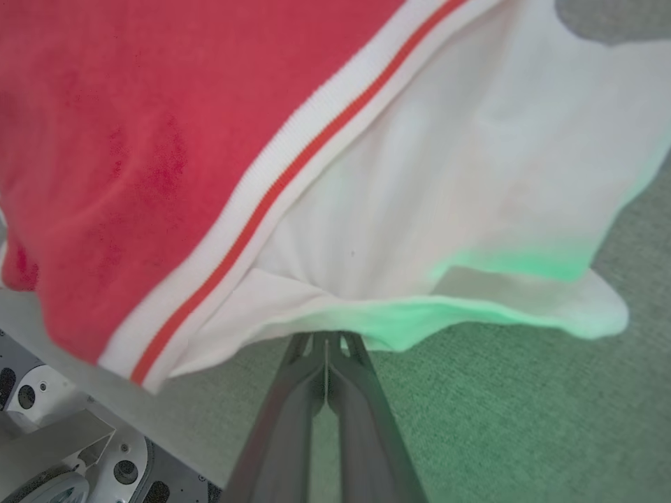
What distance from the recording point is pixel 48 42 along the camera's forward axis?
13.5 cm

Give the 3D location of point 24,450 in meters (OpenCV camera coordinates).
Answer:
(-0.244, 0.156, 0.242)

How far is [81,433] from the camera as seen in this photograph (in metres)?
0.29

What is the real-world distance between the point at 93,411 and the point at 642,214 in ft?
1.39

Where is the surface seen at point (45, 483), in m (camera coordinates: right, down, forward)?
(-0.228, 0.182, 0.241)

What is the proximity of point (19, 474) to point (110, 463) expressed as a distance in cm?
8.5

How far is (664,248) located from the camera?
11.2cm

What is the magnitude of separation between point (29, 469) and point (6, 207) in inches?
8.96

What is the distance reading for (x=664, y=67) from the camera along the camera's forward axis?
11.4 cm

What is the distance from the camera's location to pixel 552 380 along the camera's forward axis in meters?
0.11

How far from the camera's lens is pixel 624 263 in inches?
4.57

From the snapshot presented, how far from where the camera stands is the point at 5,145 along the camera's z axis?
0.465 feet

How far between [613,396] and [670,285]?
4.1 cm

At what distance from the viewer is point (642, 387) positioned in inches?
4.27

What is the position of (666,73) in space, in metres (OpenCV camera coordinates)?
(0.107, -0.057, 0.113)

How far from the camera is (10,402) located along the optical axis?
0.31 metres
